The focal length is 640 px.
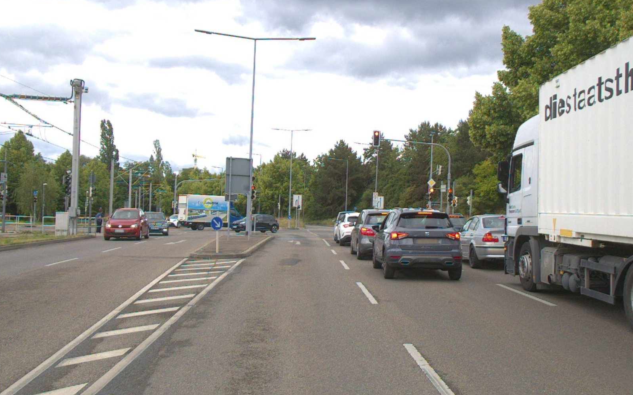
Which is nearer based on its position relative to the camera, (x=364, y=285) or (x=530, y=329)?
(x=530, y=329)

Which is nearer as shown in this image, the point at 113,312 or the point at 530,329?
the point at 530,329

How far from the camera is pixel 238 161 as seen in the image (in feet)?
98.1

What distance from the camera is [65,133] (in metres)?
34.3

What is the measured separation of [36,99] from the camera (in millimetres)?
34263

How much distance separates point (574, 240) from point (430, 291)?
295 cm

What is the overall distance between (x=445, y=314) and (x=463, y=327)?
1066mm

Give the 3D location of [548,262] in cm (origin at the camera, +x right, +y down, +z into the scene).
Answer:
(414, 111, 1140)

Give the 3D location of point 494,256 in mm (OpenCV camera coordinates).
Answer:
(4627, 1457, 16534)

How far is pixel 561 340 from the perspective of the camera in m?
7.59

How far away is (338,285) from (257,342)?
18.5 feet

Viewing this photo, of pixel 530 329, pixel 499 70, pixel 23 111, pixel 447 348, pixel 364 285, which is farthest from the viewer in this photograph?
pixel 23 111

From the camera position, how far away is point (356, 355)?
21.9 ft

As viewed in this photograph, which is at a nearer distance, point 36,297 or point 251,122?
point 36,297

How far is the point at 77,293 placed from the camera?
11183mm

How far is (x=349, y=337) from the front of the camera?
7623 mm

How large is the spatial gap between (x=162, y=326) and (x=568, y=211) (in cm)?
661

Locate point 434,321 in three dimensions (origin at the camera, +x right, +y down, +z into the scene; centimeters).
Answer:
(162, 163, 871)

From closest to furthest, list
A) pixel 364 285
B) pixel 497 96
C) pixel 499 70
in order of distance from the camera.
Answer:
pixel 364 285, pixel 497 96, pixel 499 70

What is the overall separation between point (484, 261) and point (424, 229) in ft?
13.9

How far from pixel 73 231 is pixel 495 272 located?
25.1 metres

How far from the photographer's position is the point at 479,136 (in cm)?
2987

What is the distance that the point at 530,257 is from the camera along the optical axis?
12.3 m
